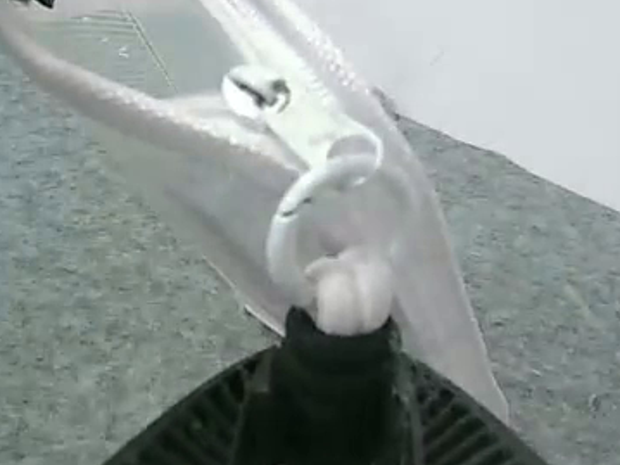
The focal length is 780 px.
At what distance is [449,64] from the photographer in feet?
1.651

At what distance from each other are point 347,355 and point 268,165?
0.105 ft

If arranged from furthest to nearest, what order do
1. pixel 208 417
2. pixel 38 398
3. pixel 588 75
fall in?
pixel 588 75 → pixel 38 398 → pixel 208 417

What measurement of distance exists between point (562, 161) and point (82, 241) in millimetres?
274

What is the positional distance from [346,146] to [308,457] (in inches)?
1.95

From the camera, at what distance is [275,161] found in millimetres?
122

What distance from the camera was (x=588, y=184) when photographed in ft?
1.456

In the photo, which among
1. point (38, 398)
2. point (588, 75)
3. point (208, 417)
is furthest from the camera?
point (588, 75)

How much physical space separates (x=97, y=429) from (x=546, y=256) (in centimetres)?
21.8

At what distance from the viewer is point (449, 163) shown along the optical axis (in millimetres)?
445

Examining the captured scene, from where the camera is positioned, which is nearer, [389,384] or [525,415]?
[389,384]

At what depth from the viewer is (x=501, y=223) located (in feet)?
1.287

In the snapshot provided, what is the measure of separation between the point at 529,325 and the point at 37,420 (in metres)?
0.191

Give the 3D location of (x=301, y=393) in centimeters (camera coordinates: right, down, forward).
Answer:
(-0.1, 2.5, 12.1)

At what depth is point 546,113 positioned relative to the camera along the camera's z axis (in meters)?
0.458

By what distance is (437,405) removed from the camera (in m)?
0.115

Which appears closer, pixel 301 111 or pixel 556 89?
pixel 301 111

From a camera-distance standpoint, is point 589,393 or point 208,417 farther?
point 589,393

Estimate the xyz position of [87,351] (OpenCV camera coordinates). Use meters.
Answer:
(-0.080, 0.043, 0.294)

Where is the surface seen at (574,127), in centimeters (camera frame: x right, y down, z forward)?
(15.5, -6.2, 44.6)

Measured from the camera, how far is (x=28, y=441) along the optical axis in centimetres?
25.9

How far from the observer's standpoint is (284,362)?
12.3 centimetres

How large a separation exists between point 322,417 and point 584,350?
22.1 cm
